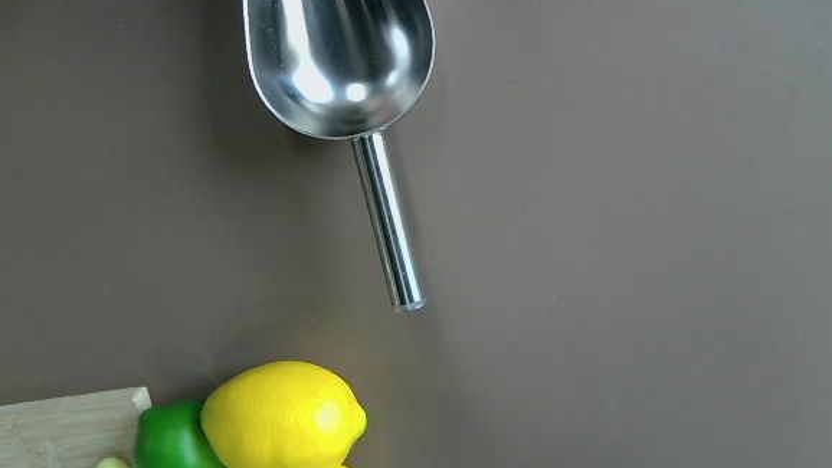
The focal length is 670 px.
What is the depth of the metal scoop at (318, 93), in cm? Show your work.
Real size ≈ 8.3 cm
Endpoints: (262, 98), (423, 85)
Size in pixels = sqrt((423 - 262)^2 + (98 - 85)^2) = 162 px
Distance from the camera = focal length * real size / size in pixels = 670 * 8.3 / 162 = 34.3 cm
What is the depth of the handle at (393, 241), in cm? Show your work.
Real size ≈ 9.3 cm
Endpoints: (366, 136), (411, 310)
Size in pixels = sqrt((411 - 366)^2 + (310 - 136)^2) = 180 px
Distance from the camera = focal length * real size / size in pixels = 670 * 9.3 / 180 = 34.6 cm
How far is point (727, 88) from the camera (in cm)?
38.8
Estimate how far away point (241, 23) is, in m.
0.380
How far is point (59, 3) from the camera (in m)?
0.377
